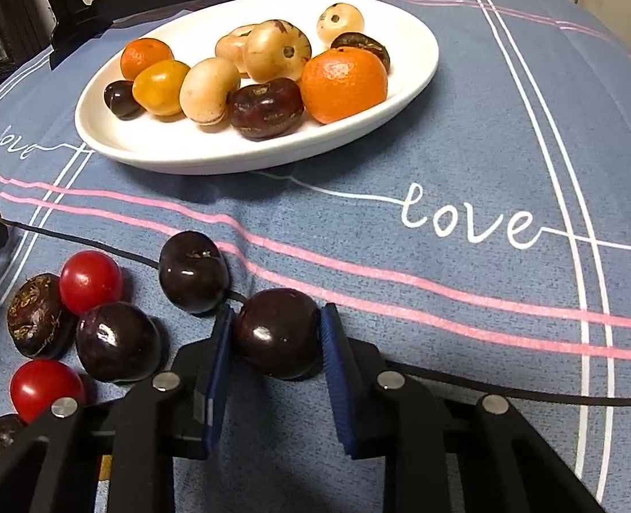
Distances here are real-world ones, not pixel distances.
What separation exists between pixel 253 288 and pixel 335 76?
0.349 ft

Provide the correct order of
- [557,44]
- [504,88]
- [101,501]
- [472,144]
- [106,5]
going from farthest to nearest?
[106,5]
[557,44]
[504,88]
[472,144]
[101,501]

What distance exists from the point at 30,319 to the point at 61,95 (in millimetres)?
281

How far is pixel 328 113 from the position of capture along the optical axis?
164mm

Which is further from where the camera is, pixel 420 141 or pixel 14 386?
pixel 420 141

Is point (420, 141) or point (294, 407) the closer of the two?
point (294, 407)

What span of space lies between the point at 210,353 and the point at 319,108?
128 millimetres

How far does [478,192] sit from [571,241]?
5.2 cm

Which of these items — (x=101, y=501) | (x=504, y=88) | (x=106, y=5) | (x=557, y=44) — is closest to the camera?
(x=101, y=501)

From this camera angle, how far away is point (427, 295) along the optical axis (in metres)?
0.129

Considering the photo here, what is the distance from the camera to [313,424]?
10.8 cm

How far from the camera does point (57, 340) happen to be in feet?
0.396

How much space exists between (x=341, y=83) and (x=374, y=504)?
0.173 metres

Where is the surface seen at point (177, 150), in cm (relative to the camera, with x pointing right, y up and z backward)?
(-7.9, 6.0, -18.4)

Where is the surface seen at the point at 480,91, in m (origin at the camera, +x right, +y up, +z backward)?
(0.109, 0.102, -0.190)

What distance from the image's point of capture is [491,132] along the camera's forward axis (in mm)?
170

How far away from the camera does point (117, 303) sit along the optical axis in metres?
0.117

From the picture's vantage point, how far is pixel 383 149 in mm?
174

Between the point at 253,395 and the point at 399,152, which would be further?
the point at 399,152

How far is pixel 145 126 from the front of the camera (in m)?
0.202

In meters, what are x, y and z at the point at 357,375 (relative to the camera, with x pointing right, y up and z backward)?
(0.011, -0.030, -0.085)

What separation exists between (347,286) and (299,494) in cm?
7.9

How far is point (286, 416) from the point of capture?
0.363ft
